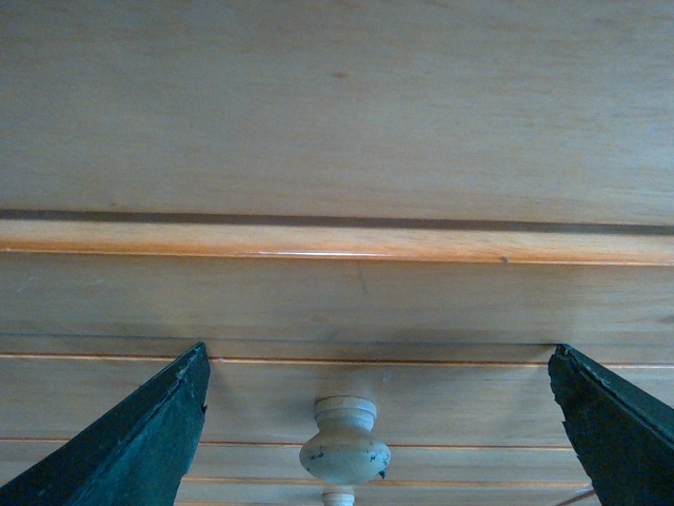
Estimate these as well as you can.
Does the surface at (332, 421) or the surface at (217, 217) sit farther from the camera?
Looks like the surface at (332, 421).
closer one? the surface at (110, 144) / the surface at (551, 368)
I'd say the surface at (110, 144).
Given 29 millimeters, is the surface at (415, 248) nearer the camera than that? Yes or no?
No.
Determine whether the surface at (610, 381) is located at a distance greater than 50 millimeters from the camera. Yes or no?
Yes.
